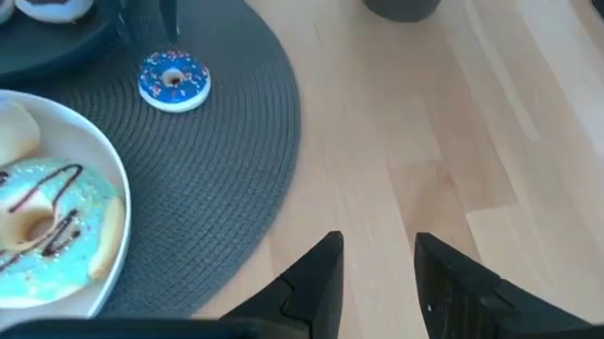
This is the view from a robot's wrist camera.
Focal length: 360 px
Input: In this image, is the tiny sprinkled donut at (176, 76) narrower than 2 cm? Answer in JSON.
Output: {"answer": false}
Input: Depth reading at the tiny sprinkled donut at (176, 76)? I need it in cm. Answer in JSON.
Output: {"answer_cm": 26.1}
